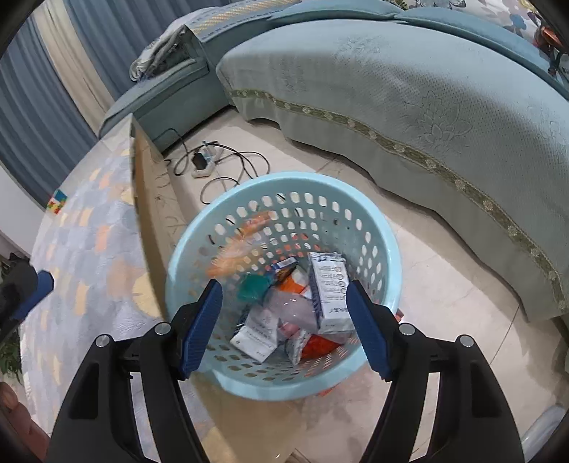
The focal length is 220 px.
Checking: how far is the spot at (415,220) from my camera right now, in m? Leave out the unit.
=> 0.548
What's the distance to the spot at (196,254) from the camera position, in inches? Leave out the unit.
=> 11.6
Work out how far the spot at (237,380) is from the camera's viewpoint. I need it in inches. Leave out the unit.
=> 6.8
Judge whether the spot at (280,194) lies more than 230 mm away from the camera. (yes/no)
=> yes
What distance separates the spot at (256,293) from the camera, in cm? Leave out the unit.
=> 36.6
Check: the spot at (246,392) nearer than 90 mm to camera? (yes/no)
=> no
